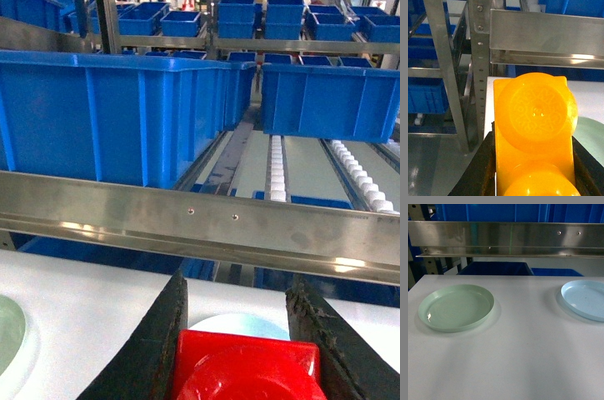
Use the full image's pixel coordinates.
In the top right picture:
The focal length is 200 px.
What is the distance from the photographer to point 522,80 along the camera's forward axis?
3.06 inches

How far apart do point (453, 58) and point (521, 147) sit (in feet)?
1.674

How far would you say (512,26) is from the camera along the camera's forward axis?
1.025 ft

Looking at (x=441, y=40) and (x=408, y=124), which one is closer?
(x=441, y=40)

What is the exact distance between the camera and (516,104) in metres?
0.073

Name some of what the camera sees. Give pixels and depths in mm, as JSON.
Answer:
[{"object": "orange-yellow block", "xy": [535, 120], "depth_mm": 71}]

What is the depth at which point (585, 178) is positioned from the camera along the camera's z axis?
69 millimetres

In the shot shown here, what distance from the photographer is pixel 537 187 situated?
0.217 feet

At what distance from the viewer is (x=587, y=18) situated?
303 mm

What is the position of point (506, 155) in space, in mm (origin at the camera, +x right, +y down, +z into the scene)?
(0, 22, 77)

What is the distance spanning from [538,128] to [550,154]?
0.042 ft

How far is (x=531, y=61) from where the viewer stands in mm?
371

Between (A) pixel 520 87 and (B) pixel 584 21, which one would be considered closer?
(A) pixel 520 87

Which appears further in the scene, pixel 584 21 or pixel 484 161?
pixel 584 21

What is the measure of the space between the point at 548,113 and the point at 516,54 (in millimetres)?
316

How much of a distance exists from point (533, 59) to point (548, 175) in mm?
322

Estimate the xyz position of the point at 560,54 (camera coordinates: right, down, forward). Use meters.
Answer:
(0.099, -0.080, 0.362)

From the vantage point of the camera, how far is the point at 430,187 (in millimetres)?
962
